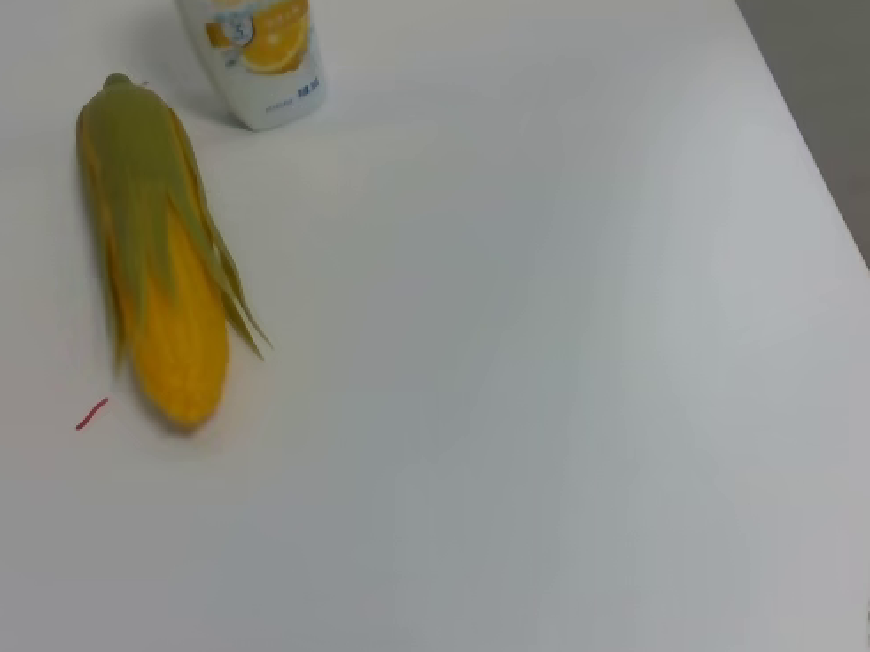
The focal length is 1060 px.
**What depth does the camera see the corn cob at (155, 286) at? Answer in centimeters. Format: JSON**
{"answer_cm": 41.4}

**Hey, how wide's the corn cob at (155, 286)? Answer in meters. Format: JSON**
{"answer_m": 0.047}

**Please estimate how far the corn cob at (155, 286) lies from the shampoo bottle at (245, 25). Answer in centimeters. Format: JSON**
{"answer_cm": 12.8}

